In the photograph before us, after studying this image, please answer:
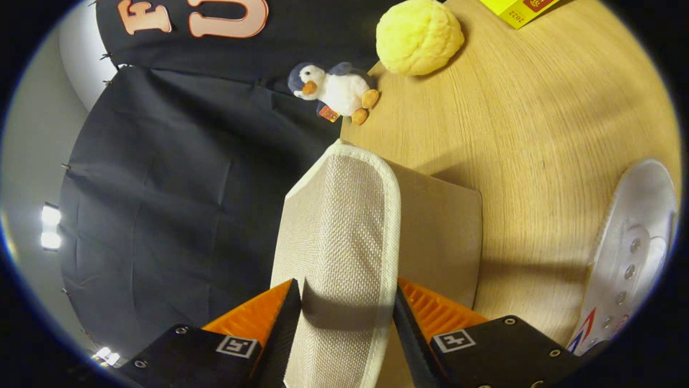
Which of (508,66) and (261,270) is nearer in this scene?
(508,66)

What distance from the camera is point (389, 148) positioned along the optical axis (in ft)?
1.416

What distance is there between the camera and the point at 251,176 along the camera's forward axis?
35.17 inches

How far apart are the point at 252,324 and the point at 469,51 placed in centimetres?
42.1

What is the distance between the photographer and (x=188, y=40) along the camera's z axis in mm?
557

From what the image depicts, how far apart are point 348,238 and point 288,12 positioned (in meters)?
0.728

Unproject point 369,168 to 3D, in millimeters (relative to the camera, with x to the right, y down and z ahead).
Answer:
(15, -17, 137)

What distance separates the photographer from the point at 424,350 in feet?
0.215

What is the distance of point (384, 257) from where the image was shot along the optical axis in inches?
4.75

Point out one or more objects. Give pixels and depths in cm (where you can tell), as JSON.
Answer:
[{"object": "yellow ball", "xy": [419, 35], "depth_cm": 24.5}, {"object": "small plush penguin", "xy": [336, 90], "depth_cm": 48.9}, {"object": "white shoe", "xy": [635, 240]}, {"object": "box", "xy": [444, 233], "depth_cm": 17.8}, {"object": "light wooden table", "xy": [541, 146], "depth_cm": 16.5}]

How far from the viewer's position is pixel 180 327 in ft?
0.211

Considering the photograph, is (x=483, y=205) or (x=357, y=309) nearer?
(x=357, y=309)

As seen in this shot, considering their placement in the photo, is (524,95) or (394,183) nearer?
(394,183)

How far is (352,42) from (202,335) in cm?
80.2

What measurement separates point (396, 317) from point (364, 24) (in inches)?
28.82

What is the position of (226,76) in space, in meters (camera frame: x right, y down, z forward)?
(-0.520, -0.591, 0.826)

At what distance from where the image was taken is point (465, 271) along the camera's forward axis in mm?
188

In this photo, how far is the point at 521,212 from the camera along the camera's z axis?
0.180m
